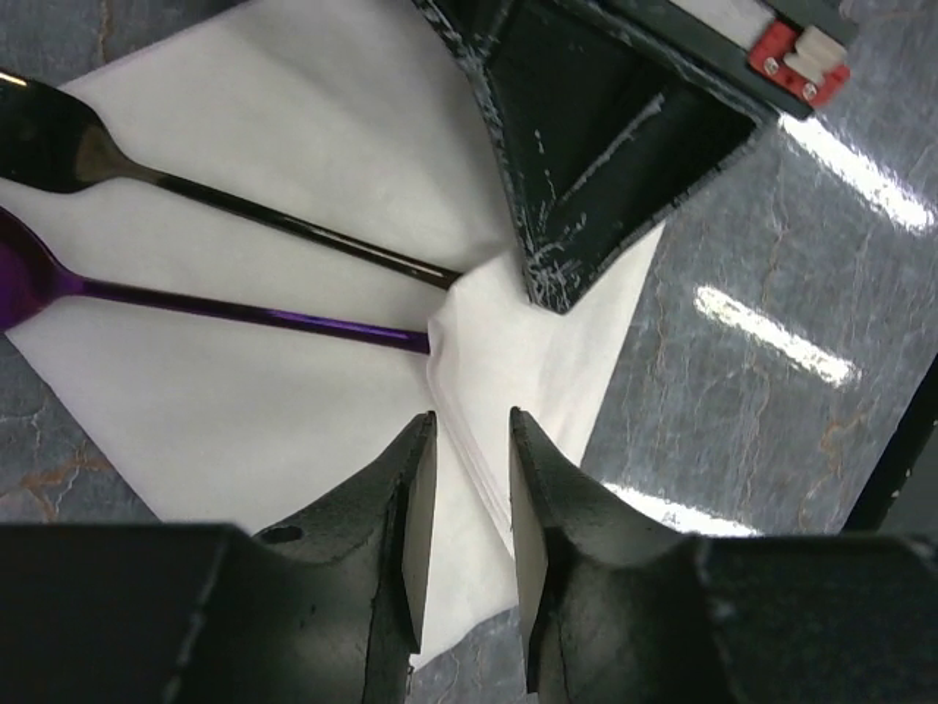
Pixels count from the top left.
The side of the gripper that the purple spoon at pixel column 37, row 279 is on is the left.
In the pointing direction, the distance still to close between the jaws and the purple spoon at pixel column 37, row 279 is 2.1 cm.
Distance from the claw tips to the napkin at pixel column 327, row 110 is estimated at 9.4 cm.
